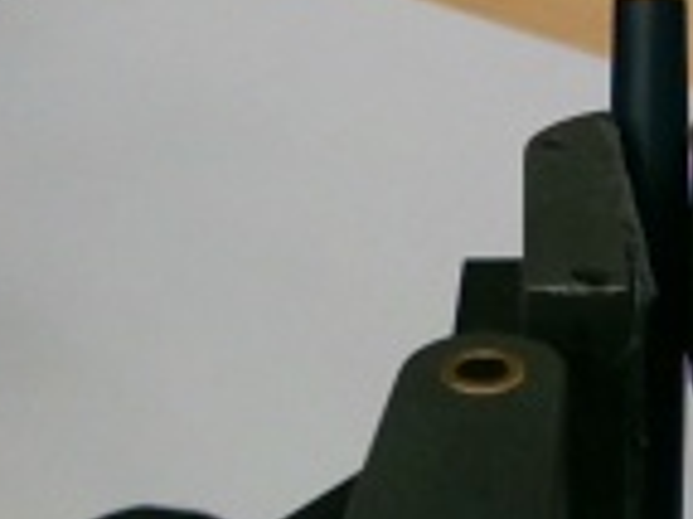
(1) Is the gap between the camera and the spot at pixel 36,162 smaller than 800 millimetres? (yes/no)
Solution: Yes.
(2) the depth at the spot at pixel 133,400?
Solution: Around 369 millimetres.
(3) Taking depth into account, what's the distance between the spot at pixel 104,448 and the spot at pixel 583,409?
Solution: About 299 millimetres apart.
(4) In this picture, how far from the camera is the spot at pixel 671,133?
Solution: Roughly 86 millimetres from the viewpoint.
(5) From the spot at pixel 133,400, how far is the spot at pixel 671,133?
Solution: Approximately 303 millimetres.
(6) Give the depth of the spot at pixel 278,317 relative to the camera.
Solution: Roughly 377 millimetres from the viewpoint.
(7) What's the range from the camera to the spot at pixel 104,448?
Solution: Roughly 357 millimetres from the viewpoint.
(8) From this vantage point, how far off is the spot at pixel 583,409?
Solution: Around 75 millimetres.
